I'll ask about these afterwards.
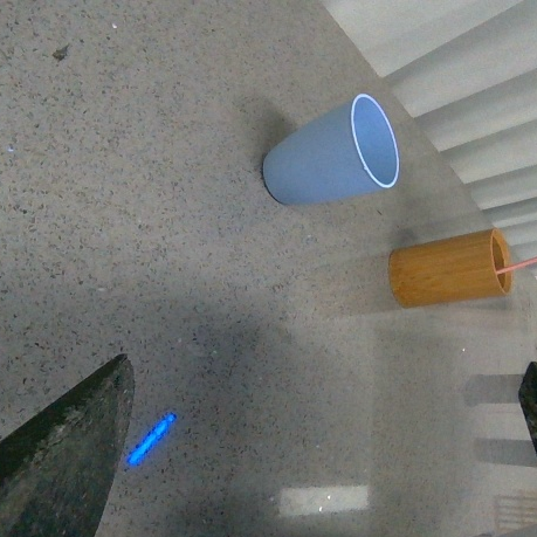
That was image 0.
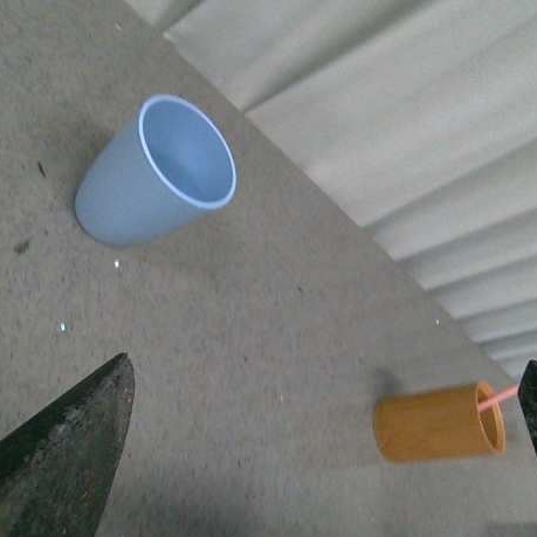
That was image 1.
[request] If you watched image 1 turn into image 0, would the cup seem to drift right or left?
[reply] right
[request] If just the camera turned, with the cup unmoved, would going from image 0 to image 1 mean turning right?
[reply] yes
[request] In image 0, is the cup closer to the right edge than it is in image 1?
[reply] yes
